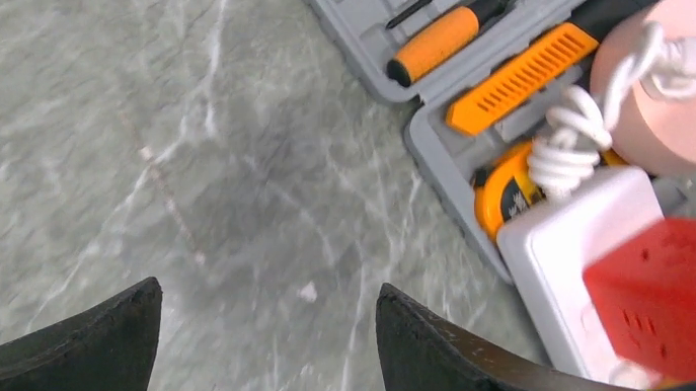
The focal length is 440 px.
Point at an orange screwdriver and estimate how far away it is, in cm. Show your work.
Location: (441, 40)
Edge pixels: (440, 17), (463, 47)
Size in pixels = sqrt((463 - 440)^2 + (47 - 17)^2) = 38 px
Actual size: about 2.1 cm
Distance from the camera = focal length * actual size / size in pixels = 440 * 2.1 / 38 = 24.3 cm
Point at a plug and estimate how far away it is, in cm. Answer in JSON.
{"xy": [560, 237], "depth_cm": 22.3}
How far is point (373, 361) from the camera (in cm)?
27.4
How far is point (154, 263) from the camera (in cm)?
25.8
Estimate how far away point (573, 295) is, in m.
0.224
